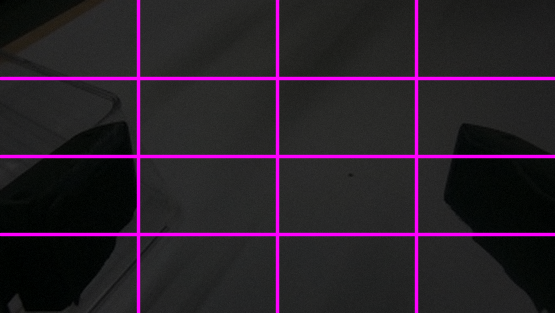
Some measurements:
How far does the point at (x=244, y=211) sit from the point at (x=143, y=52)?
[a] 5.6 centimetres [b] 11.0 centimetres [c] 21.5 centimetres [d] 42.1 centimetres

c

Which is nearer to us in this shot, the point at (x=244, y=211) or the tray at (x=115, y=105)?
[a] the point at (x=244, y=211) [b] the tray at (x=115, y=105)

b

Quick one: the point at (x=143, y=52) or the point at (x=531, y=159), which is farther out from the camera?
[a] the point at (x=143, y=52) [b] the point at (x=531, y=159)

a

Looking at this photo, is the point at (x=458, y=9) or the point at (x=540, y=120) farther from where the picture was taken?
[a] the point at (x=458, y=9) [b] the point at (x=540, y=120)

a

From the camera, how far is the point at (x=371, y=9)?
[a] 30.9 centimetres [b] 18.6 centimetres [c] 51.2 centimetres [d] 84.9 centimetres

a

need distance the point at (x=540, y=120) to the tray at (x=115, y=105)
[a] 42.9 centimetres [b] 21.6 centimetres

b

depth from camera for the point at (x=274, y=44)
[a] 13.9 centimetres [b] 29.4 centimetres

b

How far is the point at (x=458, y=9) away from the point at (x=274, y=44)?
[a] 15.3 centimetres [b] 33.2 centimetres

a

